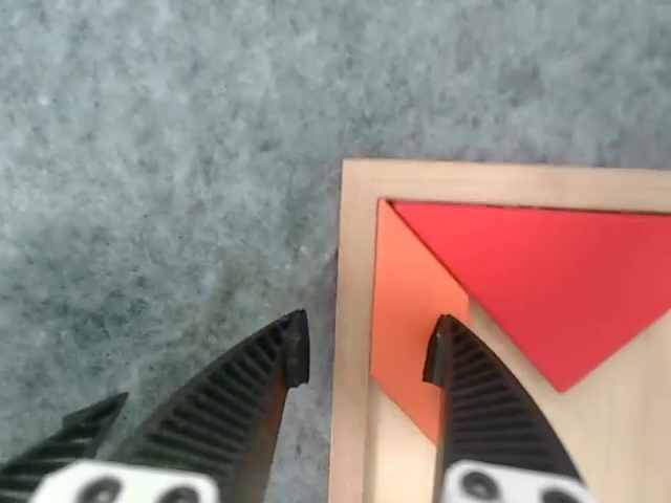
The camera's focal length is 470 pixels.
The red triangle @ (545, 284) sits 0.127 meters from the camera.
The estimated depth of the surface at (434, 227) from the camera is 0.127 meters.
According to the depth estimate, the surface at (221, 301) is 0.143 meters from the camera.
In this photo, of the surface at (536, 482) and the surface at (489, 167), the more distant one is the surface at (489, 167).
